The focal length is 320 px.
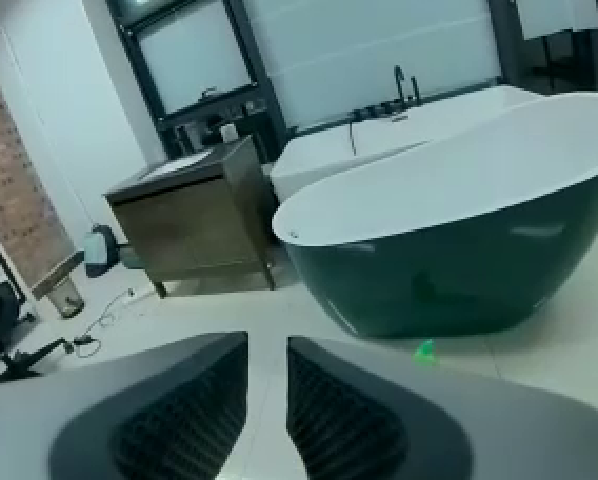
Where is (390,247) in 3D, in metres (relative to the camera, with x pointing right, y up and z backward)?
(0.244, -0.023, -0.845)

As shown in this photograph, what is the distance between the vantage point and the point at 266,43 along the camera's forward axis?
1799 millimetres

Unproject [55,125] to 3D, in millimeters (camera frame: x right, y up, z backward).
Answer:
(-1949, 858, -2010)

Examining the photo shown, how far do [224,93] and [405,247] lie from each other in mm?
1722

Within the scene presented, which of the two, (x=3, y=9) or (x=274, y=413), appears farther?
(x=3, y=9)

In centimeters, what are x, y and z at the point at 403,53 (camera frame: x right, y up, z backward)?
(68.0, 114.2, -173.7)

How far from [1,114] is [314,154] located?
277.1 centimetres

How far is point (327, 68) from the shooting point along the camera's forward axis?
184.6 centimetres

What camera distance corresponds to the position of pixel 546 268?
2.571ft

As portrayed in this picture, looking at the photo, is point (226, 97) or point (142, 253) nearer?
point (142, 253)

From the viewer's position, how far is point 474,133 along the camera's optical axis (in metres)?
1.165

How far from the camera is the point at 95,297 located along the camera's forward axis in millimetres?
2063

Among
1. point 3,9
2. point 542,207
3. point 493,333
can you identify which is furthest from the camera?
point 3,9

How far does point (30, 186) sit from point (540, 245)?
3.420m

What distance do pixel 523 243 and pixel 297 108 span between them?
1672 millimetres

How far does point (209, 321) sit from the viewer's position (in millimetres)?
1571

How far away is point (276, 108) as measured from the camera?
2.006 m

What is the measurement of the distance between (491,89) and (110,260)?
309.1 cm

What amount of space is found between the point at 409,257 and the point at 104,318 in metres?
1.843

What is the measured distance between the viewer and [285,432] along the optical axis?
0.977 metres

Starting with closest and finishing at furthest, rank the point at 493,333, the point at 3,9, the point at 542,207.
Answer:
the point at 542,207, the point at 493,333, the point at 3,9

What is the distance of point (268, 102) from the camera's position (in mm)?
1974

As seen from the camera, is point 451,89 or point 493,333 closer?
point 493,333
